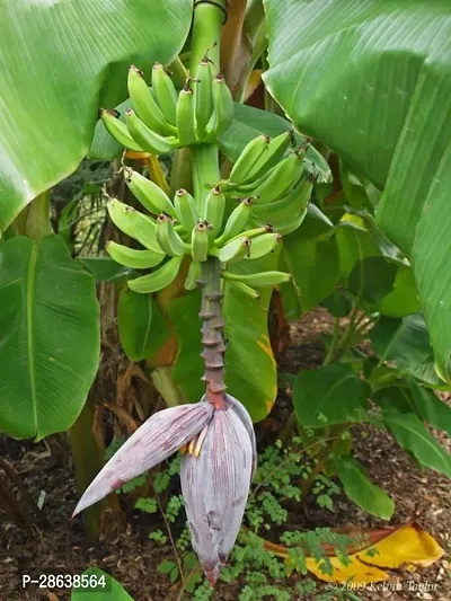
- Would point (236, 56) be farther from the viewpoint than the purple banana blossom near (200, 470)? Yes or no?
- yes
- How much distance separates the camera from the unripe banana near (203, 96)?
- about 145 centimeters
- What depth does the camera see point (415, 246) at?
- about 132 centimeters
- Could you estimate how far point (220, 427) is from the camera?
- about 133 centimeters
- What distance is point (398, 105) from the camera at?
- about 136 centimeters
